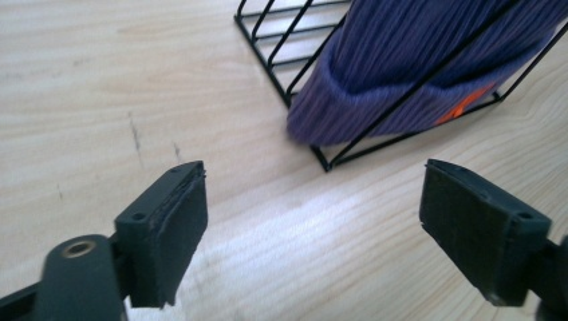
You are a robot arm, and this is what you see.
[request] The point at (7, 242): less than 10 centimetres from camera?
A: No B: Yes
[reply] A: No
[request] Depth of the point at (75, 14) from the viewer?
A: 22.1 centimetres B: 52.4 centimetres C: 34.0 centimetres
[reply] A: 22.1 centimetres
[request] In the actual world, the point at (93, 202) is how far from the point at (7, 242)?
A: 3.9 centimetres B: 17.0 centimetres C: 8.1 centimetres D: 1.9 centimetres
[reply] A: 3.9 centimetres
